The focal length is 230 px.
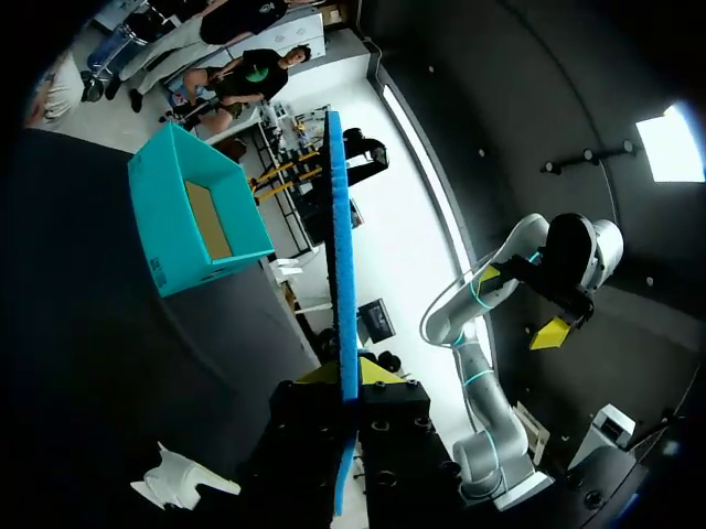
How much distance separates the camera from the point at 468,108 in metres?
2.233

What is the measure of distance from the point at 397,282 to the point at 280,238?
1.755 metres

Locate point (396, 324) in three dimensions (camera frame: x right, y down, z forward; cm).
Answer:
(67.1, 80.9, 335.1)

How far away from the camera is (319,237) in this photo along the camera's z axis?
2.738 metres

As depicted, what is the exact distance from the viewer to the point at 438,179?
8.836 feet

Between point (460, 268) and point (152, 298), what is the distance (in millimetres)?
3438

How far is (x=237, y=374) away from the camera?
445 millimetres

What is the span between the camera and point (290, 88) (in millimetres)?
2503

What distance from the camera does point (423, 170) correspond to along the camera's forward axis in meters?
3.078

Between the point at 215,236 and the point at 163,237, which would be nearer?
the point at 163,237

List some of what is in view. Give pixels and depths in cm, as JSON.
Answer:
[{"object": "insole", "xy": [343, 274], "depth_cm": 6.8}]

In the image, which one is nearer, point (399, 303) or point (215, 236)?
point (215, 236)

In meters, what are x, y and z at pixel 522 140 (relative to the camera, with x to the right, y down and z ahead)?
(1.917, -1.454, 1.778)

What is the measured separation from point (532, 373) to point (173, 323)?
15.353ft

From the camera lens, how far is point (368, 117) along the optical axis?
2.943 metres

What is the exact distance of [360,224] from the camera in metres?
2.938

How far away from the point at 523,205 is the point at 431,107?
5.952ft

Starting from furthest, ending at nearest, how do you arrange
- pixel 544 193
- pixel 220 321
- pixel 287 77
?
pixel 544 193
pixel 287 77
pixel 220 321
